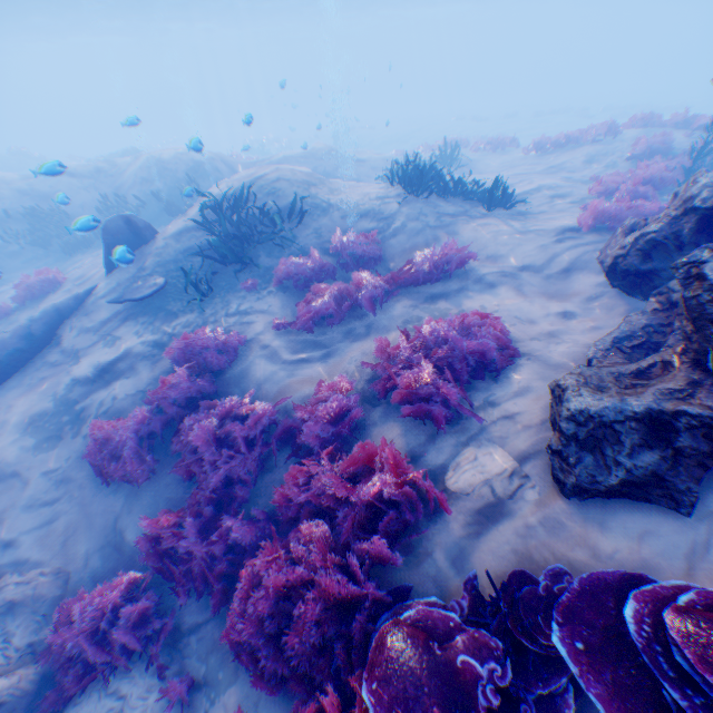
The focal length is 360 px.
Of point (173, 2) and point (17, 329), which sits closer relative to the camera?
point (17, 329)

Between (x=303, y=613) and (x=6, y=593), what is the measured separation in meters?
5.02

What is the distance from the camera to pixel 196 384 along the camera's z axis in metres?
6.23

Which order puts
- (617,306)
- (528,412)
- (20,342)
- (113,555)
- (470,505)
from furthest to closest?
(20,342) > (617,306) > (113,555) > (528,412) > (470,505)

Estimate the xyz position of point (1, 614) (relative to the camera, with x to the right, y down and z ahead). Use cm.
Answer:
(-506, 368, 508)

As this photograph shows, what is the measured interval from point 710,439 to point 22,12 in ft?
186

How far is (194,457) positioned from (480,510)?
4.19 meters

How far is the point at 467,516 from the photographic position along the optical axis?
3764mm

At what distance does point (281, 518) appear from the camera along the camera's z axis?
4.71m

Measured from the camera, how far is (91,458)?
600cm

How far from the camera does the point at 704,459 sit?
9.76ft

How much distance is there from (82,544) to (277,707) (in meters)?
4.15

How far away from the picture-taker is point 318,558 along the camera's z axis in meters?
3.77

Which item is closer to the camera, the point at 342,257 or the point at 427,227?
the point at 342,257

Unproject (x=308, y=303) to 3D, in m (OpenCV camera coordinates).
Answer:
(-1.01, -1.10, 7.44)

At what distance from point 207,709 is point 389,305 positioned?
6518 millimetres

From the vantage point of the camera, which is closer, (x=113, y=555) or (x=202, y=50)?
(x=113, y=555)

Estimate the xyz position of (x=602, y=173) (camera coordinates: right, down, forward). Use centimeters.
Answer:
(933, -696, 1355)

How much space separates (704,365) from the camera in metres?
3.14

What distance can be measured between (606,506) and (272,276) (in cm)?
751

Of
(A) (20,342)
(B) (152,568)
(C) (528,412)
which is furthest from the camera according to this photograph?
(A) (20,342)

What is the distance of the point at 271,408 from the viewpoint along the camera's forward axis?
18.6 ft

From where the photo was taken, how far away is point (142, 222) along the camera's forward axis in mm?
10016
